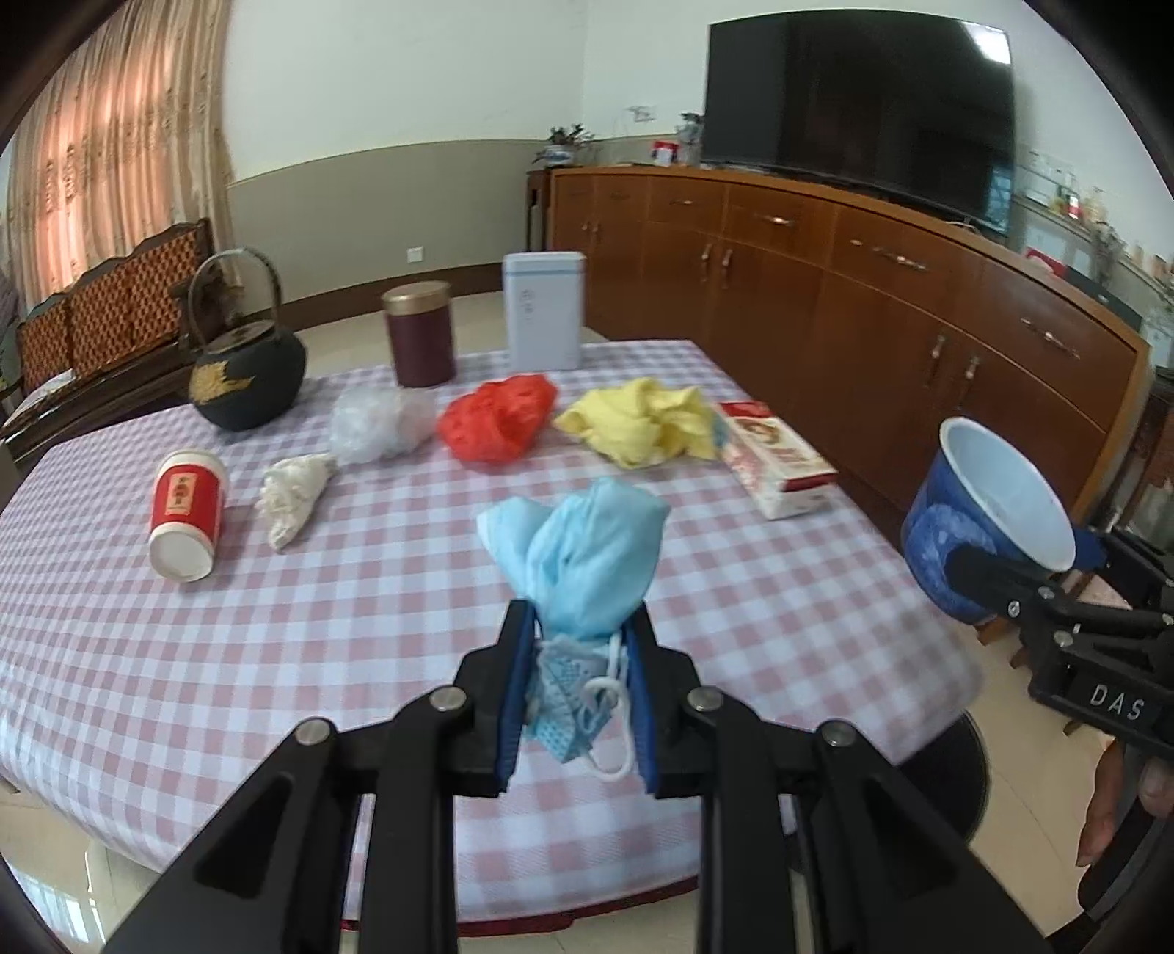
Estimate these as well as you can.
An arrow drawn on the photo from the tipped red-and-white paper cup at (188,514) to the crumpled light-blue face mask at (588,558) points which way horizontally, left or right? right
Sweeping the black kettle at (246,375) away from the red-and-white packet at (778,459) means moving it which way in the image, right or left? left
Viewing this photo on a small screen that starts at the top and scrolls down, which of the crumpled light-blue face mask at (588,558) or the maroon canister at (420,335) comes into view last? the crumpled light-blue face mask
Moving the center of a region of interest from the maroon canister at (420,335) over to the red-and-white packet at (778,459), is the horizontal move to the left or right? right
